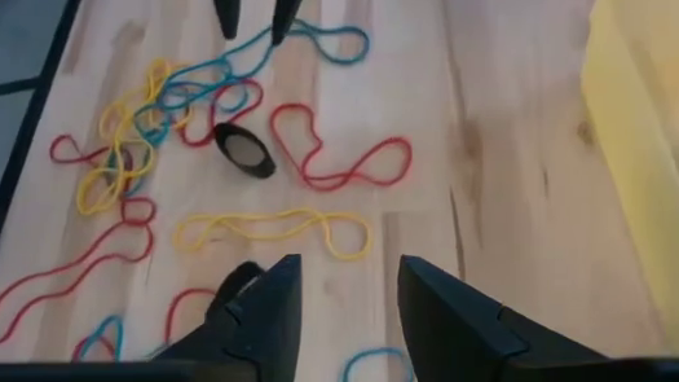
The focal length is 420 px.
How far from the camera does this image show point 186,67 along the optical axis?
0.37 meters

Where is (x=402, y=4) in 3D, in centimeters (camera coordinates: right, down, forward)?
(5.1, -15.0, 34.6)

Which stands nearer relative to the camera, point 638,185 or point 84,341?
point 638,185

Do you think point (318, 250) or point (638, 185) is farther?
point (318, 250)

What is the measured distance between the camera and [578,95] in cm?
28.0

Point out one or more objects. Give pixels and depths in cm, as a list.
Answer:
- bin (669,220): 19.7 cm

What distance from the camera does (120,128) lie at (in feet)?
1.16

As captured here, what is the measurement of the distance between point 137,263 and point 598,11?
1.081 ft

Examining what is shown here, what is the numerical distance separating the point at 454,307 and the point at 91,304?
0.973ft

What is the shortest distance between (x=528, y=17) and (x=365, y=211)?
0.19 m

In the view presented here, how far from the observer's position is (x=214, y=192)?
1.008 ft

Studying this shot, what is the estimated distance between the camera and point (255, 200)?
0.976ft

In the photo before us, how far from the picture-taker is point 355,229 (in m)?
0.27

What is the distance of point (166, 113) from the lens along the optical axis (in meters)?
0.35

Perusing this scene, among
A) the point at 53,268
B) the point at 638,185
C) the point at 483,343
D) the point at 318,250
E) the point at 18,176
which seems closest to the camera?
the point at 483,343

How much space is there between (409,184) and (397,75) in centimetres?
9.0

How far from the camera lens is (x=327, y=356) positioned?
0.24m

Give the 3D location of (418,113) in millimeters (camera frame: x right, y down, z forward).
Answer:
(55, -54, 300)
